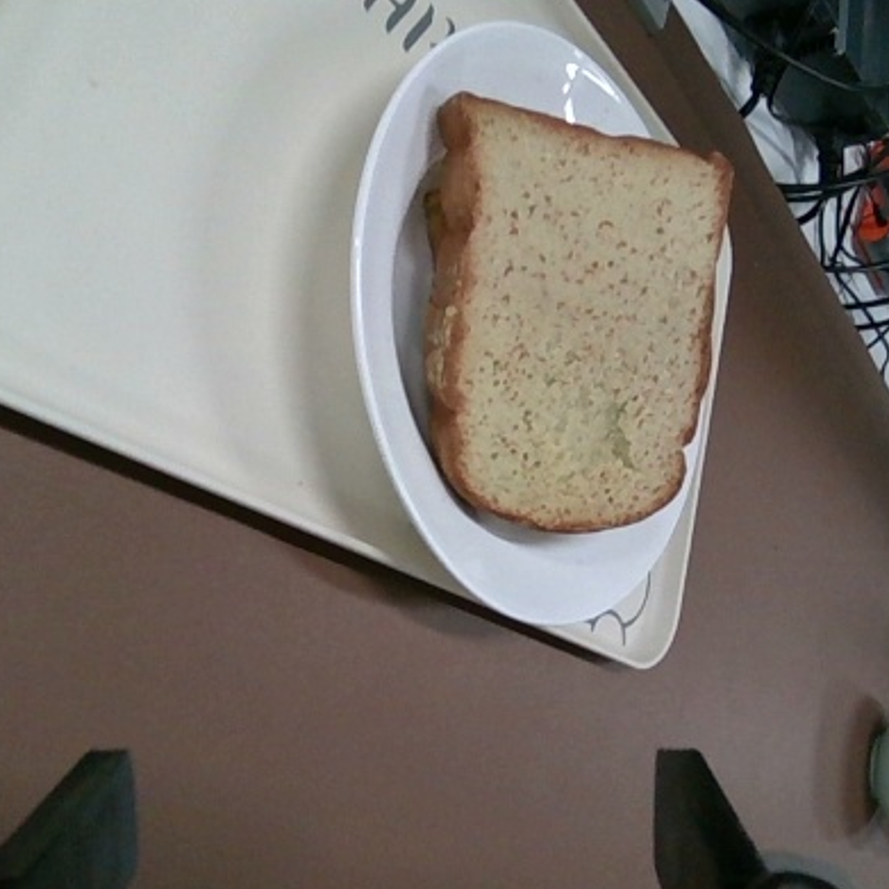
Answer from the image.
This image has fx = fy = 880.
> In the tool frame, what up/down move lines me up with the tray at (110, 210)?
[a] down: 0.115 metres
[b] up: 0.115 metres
b
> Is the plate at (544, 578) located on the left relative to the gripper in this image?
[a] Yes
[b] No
b
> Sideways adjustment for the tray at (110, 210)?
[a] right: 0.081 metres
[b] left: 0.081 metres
b
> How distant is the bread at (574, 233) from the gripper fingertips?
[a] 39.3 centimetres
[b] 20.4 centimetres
b
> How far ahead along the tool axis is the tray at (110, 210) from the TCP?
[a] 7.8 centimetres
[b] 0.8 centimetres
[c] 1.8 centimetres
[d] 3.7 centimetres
a
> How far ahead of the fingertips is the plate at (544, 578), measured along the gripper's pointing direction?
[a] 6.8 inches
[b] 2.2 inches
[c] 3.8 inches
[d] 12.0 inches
a
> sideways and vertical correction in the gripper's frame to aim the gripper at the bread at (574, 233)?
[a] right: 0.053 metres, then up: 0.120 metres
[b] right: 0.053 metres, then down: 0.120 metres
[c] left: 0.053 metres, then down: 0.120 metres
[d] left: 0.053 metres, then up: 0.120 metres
a
